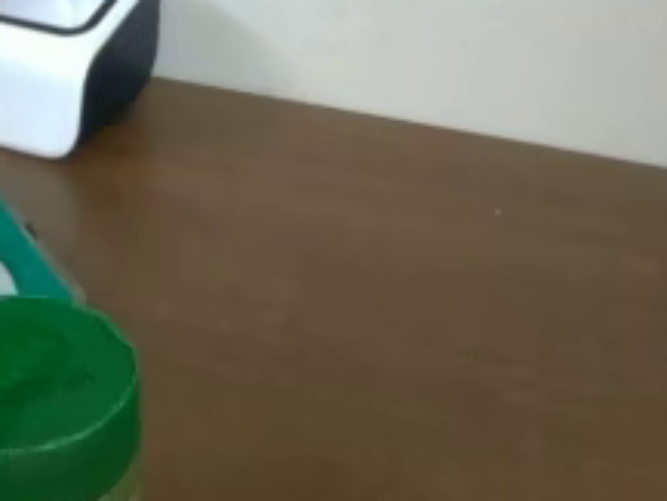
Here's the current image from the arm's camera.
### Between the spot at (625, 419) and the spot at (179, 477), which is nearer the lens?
Going with the spot at (179, 477).

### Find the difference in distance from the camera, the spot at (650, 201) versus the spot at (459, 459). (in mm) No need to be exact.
206 millimeters more distance.

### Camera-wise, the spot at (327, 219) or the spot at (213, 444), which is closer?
The spot at (213, 444) is closer to the camera.

